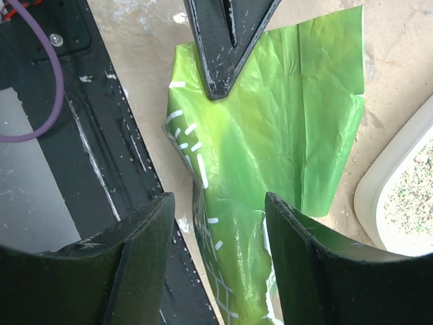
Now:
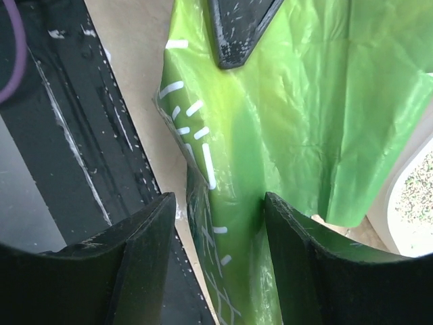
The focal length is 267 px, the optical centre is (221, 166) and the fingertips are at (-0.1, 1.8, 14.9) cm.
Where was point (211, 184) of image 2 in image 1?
[204, 184]
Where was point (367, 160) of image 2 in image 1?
[325, 162]
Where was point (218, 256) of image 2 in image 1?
[212, 243]
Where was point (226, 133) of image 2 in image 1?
[216, 145]
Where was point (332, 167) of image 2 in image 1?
[301, 170]
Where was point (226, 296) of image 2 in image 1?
[221, 278]
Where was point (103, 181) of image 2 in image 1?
[121, 199]
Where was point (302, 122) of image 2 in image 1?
[276, 136]
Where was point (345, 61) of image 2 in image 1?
[301, 89]
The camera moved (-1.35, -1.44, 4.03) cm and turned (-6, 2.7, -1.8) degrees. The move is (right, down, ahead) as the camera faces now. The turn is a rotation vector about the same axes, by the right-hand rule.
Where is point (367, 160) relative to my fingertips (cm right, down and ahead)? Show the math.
Match in image 1: (325, 162)
Lens distortion: small
With the camera's turn undone = (325, 162) rotated by (6, -2.7, 1.8) degrees = (312, 137)
Parallax in x = 312 − 367 = -55 px
Pixels from centre = 312 − 221 = 91 px
Depth = (focal length × move right − pixels from centre × move ahead) ÷ parallax = (267 × (-1.35) − 91 × 4.03) ÷ (-55) = (-360.45 − 366.73) ÷ (-55) = -727.18 ÷ (-55) = 13.2 cm
Right of the camera = (x − centre x) × depth ÷ focal length = (367 − 221) × 13.2 ÷ 267 = 7.2 cm
Down from the camera = (y − centre y) × depth ÷ focal length = (160 − 166) × 13.2 ÷ 267 = -0.3 cm
From the fingertips = (right, down, depth) − fingertips = (7.2, -0.3, 13.2) − (-0.1, 1.8, 14.9) = (7.3, -2.1, -1.7) cm
Between the fingers? no
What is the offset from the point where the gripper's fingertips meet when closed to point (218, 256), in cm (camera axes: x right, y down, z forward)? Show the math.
Match in image 1: (212, 243)
Lens distortion: small
With the camera's turn undone = (212, 243) rotated by (6, -2.7, 1.8) degrees = (198, 213)
Parallax in y = 213 − 256 = -43 px
Pixels from centre = 213 − 166 = 47 px
Depth = (focal length × move down − pixels from centre × move ahead) ÷ parallax = (267 × (-1.44) − 47 × 4.03) ÷ (-43) = (-384.48 − 189.41) ÷ (-43) = -573.89 ÷ (-43) = 13.3 cm
Right of the camera = (x − centre x) × depth ÷ focal length = (218 − 221) × 13.3 ÷ 267 = -0.1 cm
Down from the camera = (y − centre y) × depth ÷ focal length = (256 − 166) × 13.3 ÷ 267 = 4.5 cm
From the fingertips = (right, down, depth) − fingertips = (-0.1, 4.5, 13.3) − (-0.1, 1.8, 14.9) = (0.0, 2.7, -1.6) cm
Between the fingers? maybe
